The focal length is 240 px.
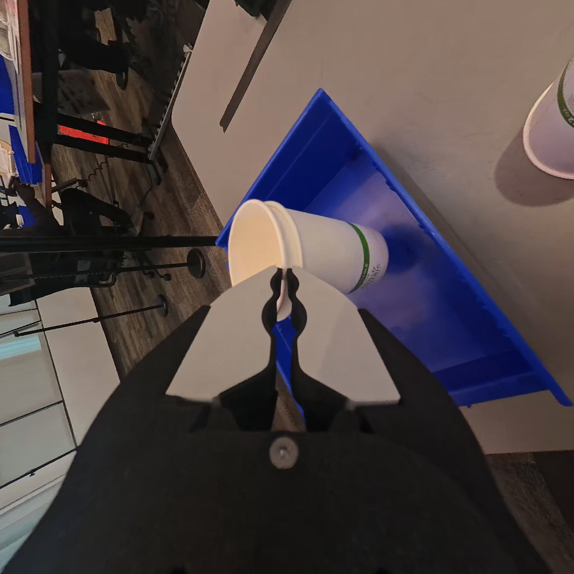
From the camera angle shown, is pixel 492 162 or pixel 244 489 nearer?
pixel 244 489

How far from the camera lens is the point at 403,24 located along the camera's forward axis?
242 mm

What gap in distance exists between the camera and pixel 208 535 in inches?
1.54

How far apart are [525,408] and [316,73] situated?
17.29 inches

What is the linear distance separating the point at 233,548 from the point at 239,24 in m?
0.565

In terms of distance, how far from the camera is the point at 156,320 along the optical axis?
273.2cm

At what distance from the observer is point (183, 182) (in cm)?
191.5

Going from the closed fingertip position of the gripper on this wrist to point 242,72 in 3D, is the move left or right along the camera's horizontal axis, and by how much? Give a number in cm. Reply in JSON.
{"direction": "left", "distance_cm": 7.0}

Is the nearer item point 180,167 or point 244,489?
point 244,489

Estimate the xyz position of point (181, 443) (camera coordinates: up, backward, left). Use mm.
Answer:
(-33, -50, 22)

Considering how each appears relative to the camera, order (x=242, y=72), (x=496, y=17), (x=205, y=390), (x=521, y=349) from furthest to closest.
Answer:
(x=242, y=72) > (x=496, y=17) > (x=521, y=349) > (x=205, y=390)

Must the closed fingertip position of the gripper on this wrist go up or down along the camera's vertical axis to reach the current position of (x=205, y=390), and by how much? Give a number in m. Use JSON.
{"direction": "down", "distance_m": 0.038}

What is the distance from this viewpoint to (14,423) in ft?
10.290

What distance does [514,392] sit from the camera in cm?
19.2

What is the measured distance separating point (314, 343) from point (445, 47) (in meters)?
0.314

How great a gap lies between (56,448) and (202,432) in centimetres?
491.5

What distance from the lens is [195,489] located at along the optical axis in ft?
0.144

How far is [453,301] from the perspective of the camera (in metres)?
0.250

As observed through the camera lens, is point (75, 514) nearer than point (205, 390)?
Yes

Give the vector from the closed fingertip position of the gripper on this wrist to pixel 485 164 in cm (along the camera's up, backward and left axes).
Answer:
(10.2, -7.6, -18.2)

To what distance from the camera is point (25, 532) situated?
8.752 ft

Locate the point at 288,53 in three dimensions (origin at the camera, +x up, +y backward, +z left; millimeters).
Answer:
(319, -328, -3)

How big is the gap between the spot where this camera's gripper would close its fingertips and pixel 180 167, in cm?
215.5

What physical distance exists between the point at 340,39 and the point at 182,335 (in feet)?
1.246

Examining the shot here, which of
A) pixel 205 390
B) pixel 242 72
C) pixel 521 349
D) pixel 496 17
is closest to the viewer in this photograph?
pixel 205 390

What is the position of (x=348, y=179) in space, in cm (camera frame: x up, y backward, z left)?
(13.4, -30.0, -7.7)

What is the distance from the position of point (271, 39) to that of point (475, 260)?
1.311 feet
